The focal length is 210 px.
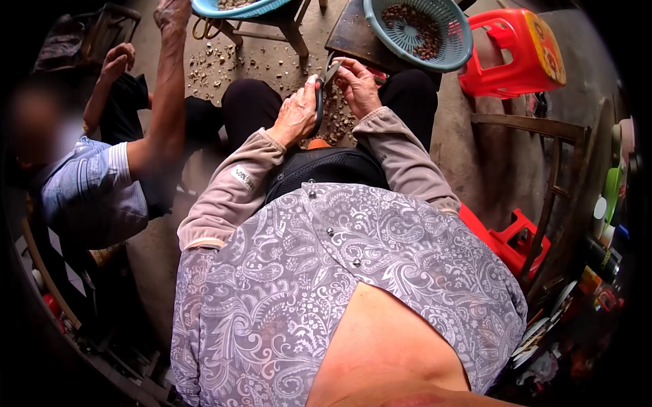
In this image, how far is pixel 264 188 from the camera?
38.3 centimetres

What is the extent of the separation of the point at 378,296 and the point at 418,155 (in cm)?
26.1

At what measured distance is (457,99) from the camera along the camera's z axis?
0.747 metres

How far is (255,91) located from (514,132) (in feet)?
4.452

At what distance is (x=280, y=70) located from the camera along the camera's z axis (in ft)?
2.369

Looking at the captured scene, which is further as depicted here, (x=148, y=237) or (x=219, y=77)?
(x=148, y=237)

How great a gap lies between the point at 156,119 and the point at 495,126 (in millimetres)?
1339

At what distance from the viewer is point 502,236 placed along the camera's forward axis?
85.7 cm

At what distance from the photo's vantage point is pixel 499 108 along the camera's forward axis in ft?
2.322

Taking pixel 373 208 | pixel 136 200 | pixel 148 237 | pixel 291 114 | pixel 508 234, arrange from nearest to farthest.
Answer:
pixel 373 208 < pixel 291 114 < pixel 136 200 < pixel 508 234 < pixel 148 237

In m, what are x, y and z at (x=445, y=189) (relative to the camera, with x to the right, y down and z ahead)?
(0.215, -0.019, 0.323)

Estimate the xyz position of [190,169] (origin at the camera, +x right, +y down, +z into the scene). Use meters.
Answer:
(-0.622, -0.145, 0.838)

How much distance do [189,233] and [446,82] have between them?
1.054 meters

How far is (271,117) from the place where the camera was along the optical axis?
1.250 ft

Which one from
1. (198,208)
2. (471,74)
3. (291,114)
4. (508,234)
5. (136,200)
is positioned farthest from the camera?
(508,234)

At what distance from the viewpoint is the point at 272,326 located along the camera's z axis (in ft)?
0.517

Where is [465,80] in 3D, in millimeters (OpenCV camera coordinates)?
(643, -543, 668)

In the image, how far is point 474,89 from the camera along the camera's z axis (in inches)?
25.40

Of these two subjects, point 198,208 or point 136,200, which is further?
point 136,200

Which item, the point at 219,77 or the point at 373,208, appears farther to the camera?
the point at 219,77

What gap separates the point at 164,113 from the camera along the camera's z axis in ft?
0.866

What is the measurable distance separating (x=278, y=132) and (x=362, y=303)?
0.303m

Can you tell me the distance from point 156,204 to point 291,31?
0.668 meters
